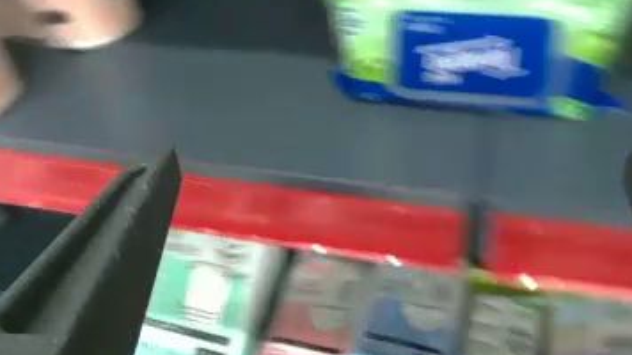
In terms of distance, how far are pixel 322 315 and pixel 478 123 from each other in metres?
0.409

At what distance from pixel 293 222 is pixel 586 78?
198mm

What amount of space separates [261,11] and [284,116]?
163 millimetres

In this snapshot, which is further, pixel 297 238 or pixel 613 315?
pixel 613 315

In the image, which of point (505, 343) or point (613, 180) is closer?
point (613, 180)

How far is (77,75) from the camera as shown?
471mm

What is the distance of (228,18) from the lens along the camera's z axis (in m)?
0.519

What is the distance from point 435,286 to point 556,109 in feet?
1.302

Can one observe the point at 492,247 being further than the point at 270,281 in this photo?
No

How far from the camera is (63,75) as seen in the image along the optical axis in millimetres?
473

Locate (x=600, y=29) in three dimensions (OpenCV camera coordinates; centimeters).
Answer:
(16.1, -8.4, 31.8)

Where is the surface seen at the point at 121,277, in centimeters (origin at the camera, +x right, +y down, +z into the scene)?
(-3.3, 1.7, 10.1)

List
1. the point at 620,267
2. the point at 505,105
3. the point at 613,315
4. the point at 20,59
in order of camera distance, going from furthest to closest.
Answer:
the point at 613,315, the point at 20,59, the point at 505,105, the point at 620,267

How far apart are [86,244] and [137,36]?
0.444 metres

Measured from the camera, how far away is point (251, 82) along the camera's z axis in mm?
438

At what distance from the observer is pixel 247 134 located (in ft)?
1.279

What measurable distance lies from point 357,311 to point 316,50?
1.197ft

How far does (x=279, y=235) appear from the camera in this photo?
365 millimetres

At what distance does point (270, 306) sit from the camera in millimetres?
735

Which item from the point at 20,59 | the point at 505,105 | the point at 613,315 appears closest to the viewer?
the point at 505,105

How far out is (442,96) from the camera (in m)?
0.374

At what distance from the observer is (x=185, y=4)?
547 mm

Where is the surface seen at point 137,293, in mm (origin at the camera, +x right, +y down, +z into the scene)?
(-32, 21, 108)
